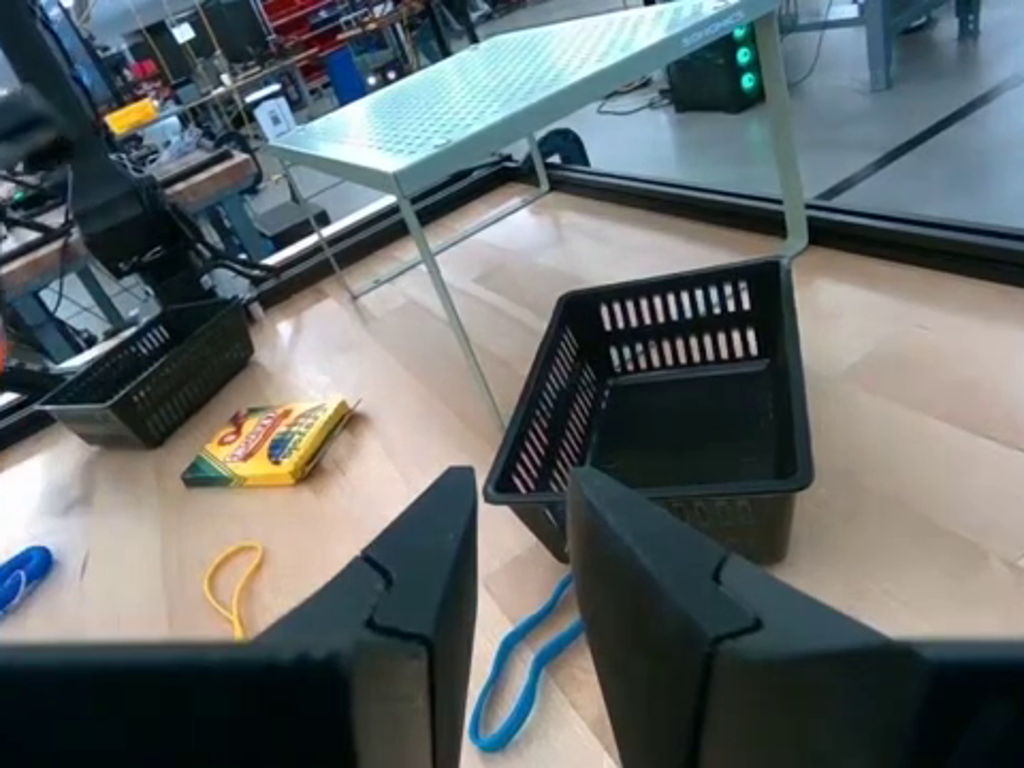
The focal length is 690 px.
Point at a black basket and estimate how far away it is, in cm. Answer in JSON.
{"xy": [670, 417], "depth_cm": 33.9}
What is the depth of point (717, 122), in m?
3.164
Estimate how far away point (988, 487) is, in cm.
24.7
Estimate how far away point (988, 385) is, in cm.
28.6
